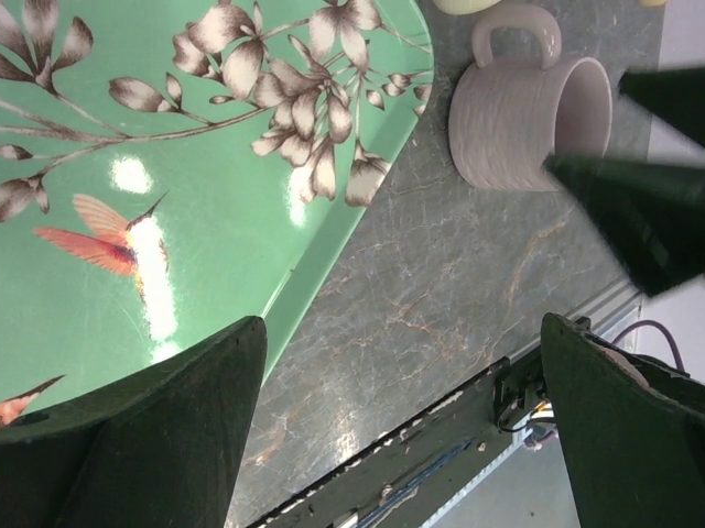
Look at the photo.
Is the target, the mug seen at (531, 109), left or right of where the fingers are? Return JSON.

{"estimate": "right"}

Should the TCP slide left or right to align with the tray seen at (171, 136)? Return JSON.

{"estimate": "left"}

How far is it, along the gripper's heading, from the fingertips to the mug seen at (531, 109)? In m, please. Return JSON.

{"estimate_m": 0.198}

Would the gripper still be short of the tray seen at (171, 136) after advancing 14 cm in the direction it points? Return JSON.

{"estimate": false}

